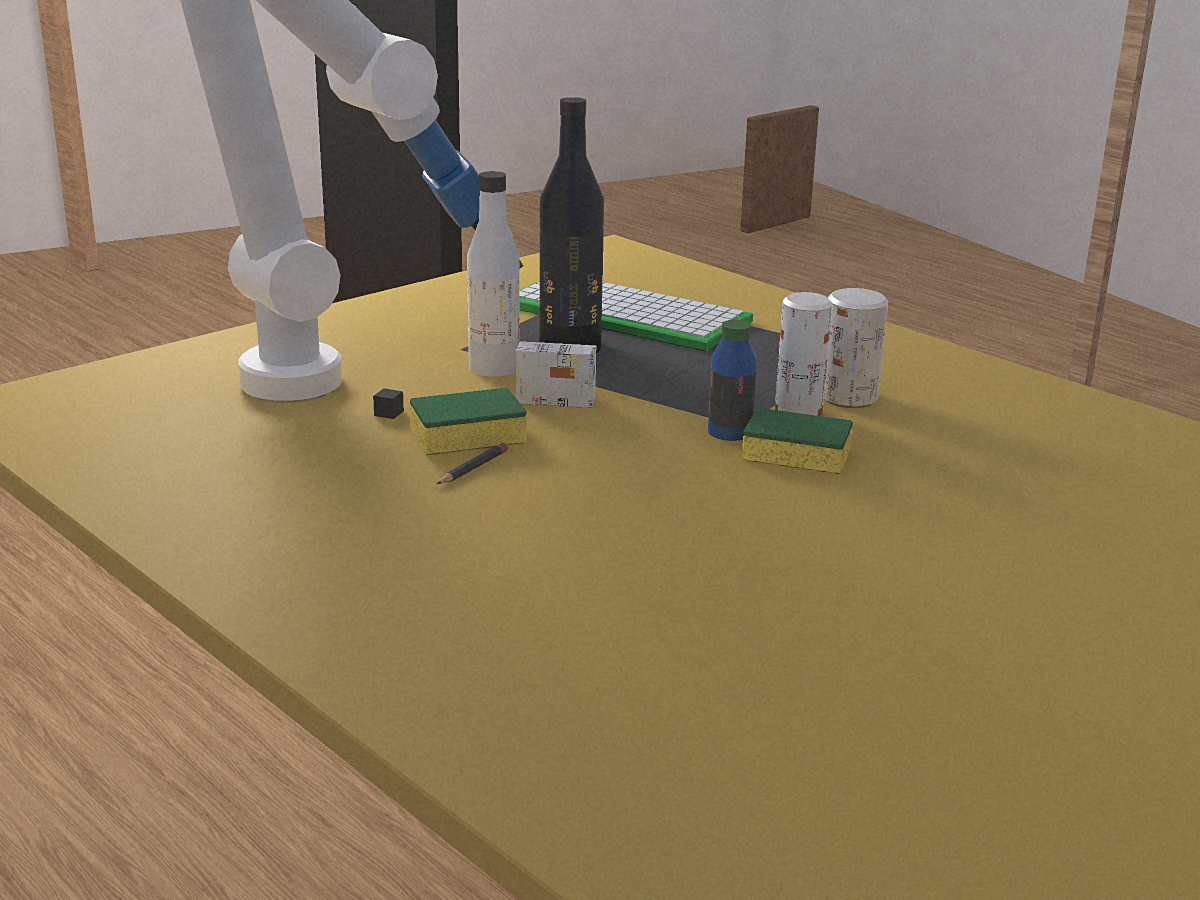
**Question:** depth of the keyboard seen at 654,315 relative to the can seen at 855,347, how much more
[1] 0.25 m [2] 0.36 m [3] 0.71 m [4] 0.50 m
**Answer:** 1

**Question:** Could you estimate how far the sponge seen at 797,440 is from the camera?
[1] 11.63 m [2] 2.98 m [3] 5.89 m [4] 1.51 m
**Answer:** 4

**Question:** I'd like to know how much farther the surface at 226,69 is than the surface at 825,647 from where the camera is.
[1] 0.09 m [2] 0.16 m [3] 0.29 m
**Answer:** 3

**Question:** The surface at 571,575 and the box seen at 556,374: how much farther off is the second one?
[1] 0.67 m [2] 0.33 m
**Answer:** 2

**Question:** For my depth test, please say which of the surface at 895,321 and the surface at 829,333 is the farther object.
[1] the surface at 829,333 [2] the surface at 895,321
**Answer:** 2

**Question:** distance from the keyboard seen at 654,315 to the box seen at 556,374?
[1] 0.17 m [2] 0.29 m [3] 0.10 m
**Answer:** 2

**Question:** How far does the camera sit from the surface at 853,285?
[1] 2.15 m [2] 4.55 m
**Answer:** 2

